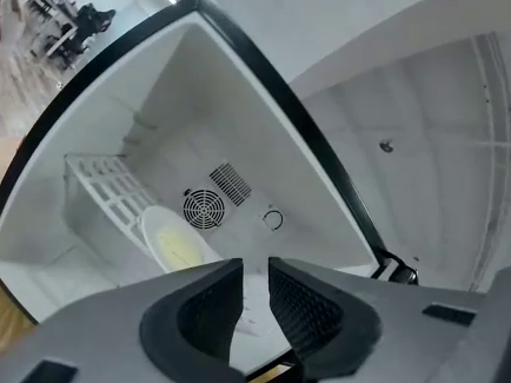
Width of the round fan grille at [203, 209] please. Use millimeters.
I'd say 84 millimeters.
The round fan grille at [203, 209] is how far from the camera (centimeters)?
Around 33.5 centimeters.
